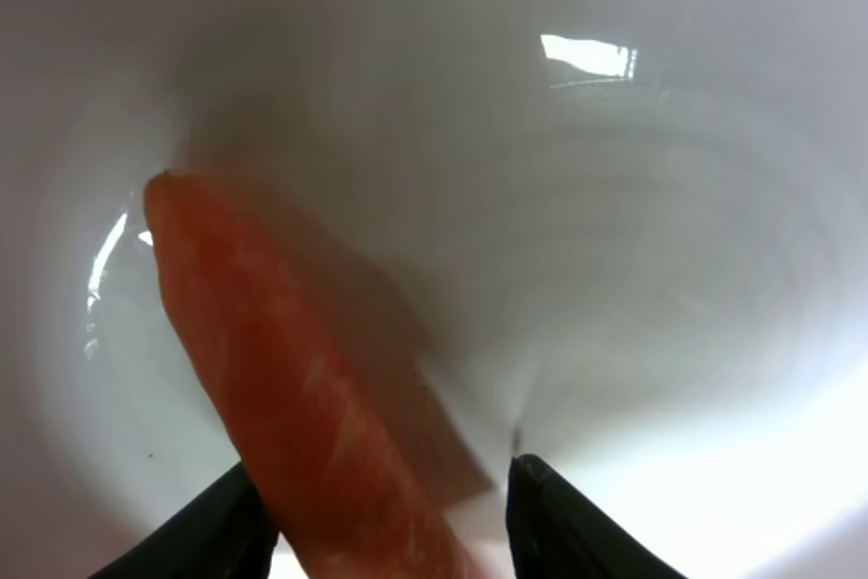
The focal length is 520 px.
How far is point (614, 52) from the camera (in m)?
0.072
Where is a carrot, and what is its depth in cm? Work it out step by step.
Location: (357, 517)
Endpoints: (226, 427), (342, 358)
Apparent span = √((342 - 226)² + (427 - 358)²) = 135 px
Actual span ≈ 1.9 cm
Depth = focal length · actual span / apparent span = 520 · 1.9 / 135 = 7.3 cm
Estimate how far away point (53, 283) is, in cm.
7.6
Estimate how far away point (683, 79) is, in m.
0.074
